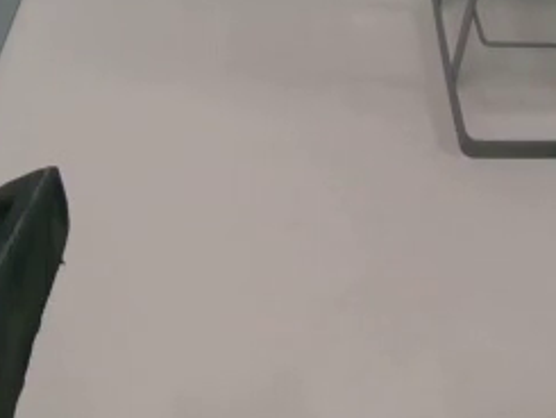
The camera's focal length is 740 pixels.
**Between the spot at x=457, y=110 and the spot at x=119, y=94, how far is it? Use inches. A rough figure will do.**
Best guess: 7 in.

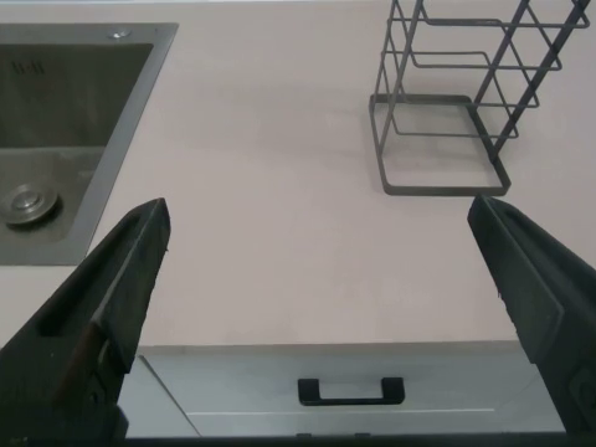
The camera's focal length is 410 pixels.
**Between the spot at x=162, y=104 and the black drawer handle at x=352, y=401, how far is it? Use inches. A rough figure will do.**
Best guess: 16 in.

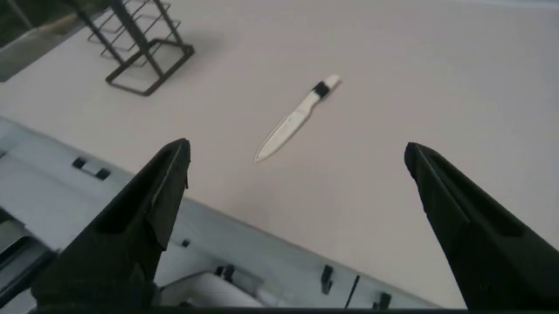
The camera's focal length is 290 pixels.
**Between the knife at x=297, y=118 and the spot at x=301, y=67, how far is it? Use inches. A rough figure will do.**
Best guess: 5 in.

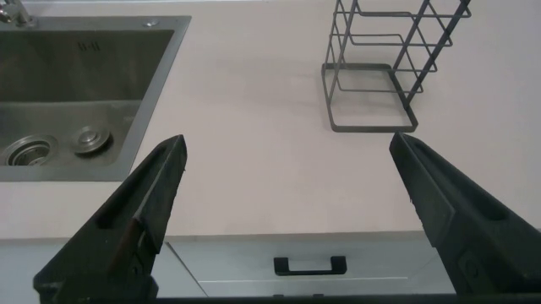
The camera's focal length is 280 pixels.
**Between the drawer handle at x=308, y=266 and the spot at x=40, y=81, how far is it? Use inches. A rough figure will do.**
Best guess: 29 in.

